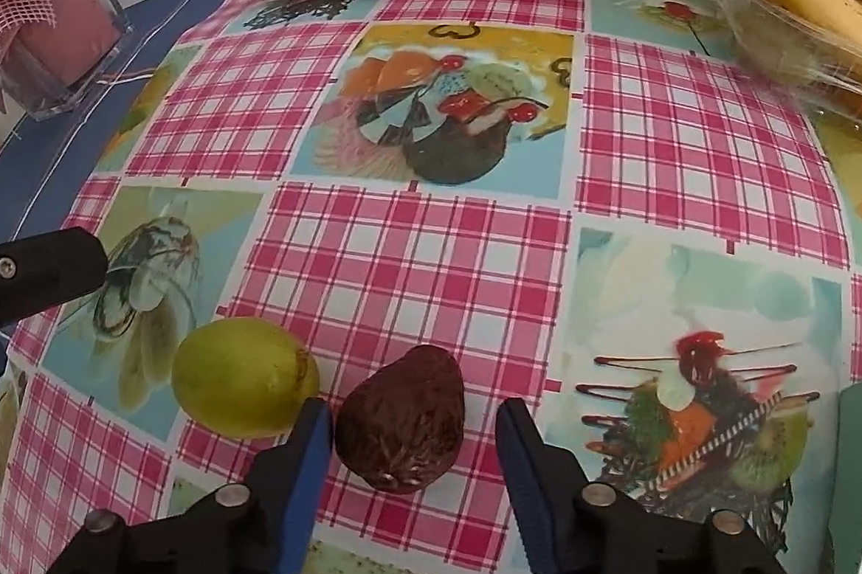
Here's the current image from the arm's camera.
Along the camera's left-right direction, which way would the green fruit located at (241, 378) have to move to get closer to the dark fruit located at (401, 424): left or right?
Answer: right
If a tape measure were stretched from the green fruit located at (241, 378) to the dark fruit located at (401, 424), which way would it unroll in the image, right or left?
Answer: right
